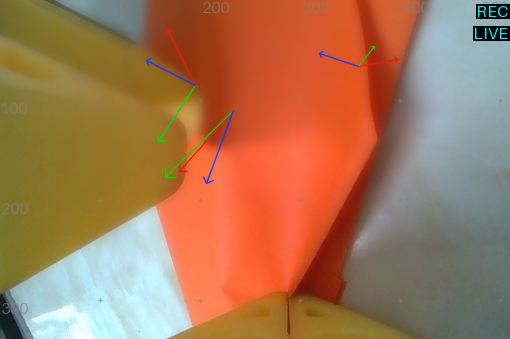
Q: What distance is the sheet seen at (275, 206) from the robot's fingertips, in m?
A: Roughly 0.027m.
